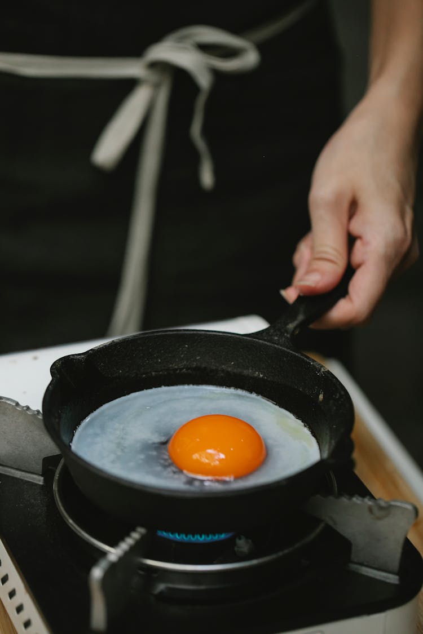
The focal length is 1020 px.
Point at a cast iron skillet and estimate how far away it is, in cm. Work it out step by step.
Position in the image: (205, 366)
Opposite edges: (50, 431), (347, 396)
Apparent size = √((347 - 50)² + (431 - 396)²) = 299 px
True size ≈ 15.8 cm
Distance from the camera = focal length × true size / apparent size = 1020 × 15.8 / 299 = 53.9 cm
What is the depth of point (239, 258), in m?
0.860
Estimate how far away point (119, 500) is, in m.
0.453
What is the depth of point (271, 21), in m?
0.799
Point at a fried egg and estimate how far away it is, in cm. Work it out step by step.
Position in the image: (194, 438)
Opposite edges: (75, 434), (316, 444)
Apparent size = √((316 - 75)² + (444 - 434)²) = 241 px
True size ≈ 12.6 cm
Distance from the camera = focal length × true size / apparent size = 1020 × 12.6 / 241 = 53.3 cm
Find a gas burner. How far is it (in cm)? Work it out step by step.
Position in the image: (190, 544)
Opposite edges: (62, 518), (299, 556)
Apparent size = √((299 - 62)² + (556 - 518)²) = 240 px
True size ≈ 11.3 cm
Distance from the camera = focal length × true size / apparent size = 1020 × 11.3 / 240 = 48.0 cm
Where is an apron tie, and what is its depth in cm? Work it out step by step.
Position in the image: (154, 137)
Opposite edges: (109, 333), (195, 26)
Apparent size = √((195 - 109)² + (333 - 26)²) = 319 px
True size ≈ 24.0 cm
Distance from the camera = focal length × true size / apparent size = 1020 × 24.0 / 319 = 76.7 cm
